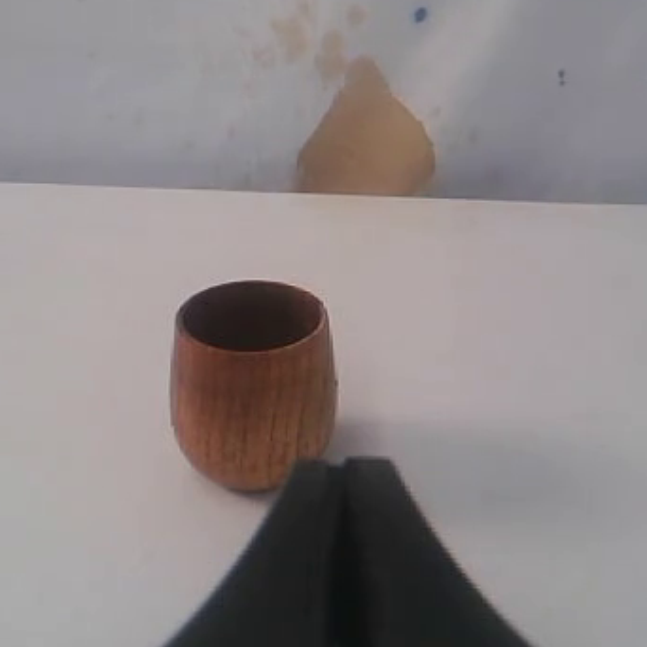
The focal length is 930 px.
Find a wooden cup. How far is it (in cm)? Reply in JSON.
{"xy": [250, 371], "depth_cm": 37.4}
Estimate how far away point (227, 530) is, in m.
0.38
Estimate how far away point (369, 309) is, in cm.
55.4
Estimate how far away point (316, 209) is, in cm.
68.7
